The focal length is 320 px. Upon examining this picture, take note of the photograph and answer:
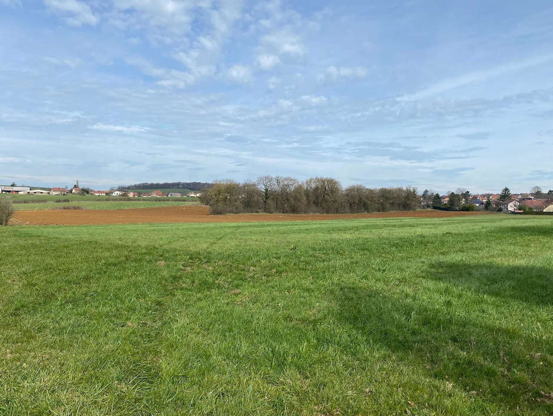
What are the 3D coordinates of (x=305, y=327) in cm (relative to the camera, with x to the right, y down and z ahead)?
(55, 224, 598)

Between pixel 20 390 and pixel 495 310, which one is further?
pixel 495 310

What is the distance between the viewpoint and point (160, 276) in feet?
30.5

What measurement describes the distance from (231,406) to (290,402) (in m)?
0.71

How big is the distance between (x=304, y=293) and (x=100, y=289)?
521cm

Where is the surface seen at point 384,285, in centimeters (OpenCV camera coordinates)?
(292, 212, 874)

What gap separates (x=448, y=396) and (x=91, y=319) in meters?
6.25

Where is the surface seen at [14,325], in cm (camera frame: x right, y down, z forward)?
(-493, 221, 586)

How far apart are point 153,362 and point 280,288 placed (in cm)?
439

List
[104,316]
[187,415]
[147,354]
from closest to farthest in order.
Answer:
[187,415], [147,354], [104,316]

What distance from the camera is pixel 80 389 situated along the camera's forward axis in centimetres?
392

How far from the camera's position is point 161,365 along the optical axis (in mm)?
4565

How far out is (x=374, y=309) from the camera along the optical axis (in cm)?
684

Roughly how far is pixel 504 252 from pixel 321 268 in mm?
8567

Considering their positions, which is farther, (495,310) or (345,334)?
(495,310)

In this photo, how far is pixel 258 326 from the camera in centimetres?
598

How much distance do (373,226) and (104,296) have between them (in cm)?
2185

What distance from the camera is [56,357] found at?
15.4 ft

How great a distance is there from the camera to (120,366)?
450 centimetres

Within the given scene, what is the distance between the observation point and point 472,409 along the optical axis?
3.75m

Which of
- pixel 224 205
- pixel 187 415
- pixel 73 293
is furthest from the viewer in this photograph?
pixel 224 205

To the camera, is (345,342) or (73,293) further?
(73,293)

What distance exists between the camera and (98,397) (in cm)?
381
